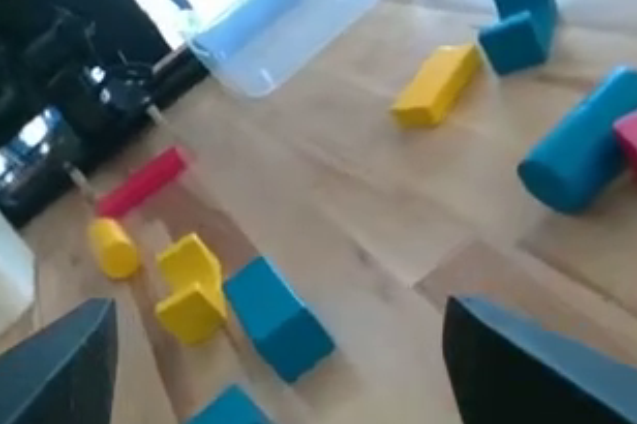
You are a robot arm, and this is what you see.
If I'm facing the camera, should I look to my left or right of the curved blue block seen at (571, 164) to find the yellow block seen at (425, 102)?
Right

Turn this picture upside down. Is the blue cube seen at (282, 327) then on the right or left of the curved blue block seen at (571, 164)?
Right

To push the yellow block seen at (425, 102) away from the blue cube seen at (282, 327), which side of the yellow block seen at (425, 102) does my hand go on, right or left, from the camera's view?
Left

